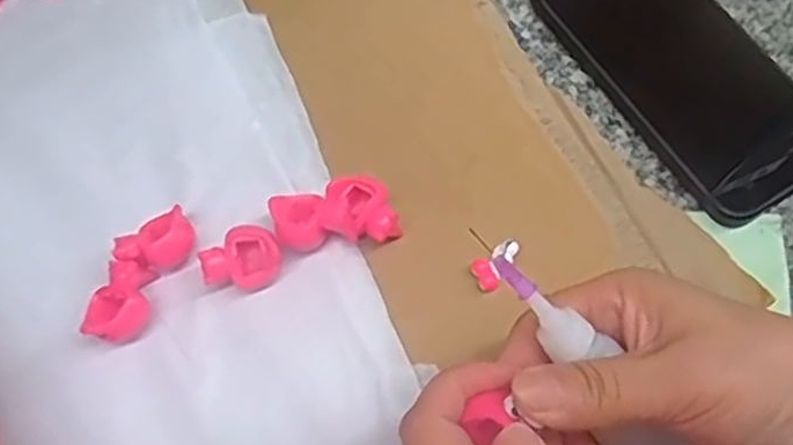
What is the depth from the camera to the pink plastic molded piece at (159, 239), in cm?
32.4
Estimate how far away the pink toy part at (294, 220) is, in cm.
32.8
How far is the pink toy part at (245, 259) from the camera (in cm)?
32.2
